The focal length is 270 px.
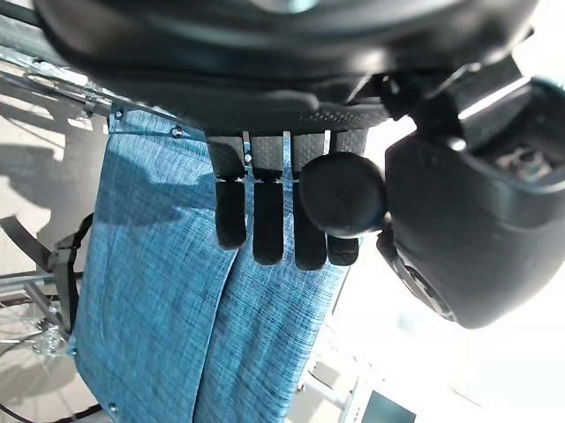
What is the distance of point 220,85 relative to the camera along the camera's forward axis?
2.15 inches

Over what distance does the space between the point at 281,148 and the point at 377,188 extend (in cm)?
5.6

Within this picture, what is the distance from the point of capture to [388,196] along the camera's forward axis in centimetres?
7.4

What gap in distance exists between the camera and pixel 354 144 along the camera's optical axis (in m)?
0.109

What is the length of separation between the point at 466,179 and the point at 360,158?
3.6cm

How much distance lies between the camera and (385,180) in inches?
2.96

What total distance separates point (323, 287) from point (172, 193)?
22.5 cm

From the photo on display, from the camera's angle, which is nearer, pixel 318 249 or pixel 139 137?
pixel 318 249

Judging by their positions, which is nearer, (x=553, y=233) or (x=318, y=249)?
(x=553, y=233)

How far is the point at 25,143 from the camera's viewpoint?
2.061 feet

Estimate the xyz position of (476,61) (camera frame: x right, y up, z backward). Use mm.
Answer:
(32, 29, -47)

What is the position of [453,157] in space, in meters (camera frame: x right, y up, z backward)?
(0.031, 0.013, -0.052)

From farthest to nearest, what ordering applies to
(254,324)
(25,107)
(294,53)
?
(25,107) → (254,324) → (294,53)

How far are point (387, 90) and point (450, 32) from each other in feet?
0.067

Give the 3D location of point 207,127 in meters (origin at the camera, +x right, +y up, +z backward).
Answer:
(-0.030, 0.032, -0.090)

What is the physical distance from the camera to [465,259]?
0.061 m

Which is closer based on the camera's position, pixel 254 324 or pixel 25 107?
pixel 254 324

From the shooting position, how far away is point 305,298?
0.262m

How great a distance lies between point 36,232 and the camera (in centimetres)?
69.8

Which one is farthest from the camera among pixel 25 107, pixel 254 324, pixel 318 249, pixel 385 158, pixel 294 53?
pixel 25 107

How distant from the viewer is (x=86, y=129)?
0.725 metres

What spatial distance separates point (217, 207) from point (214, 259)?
0.190m

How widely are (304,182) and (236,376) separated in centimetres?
27.3
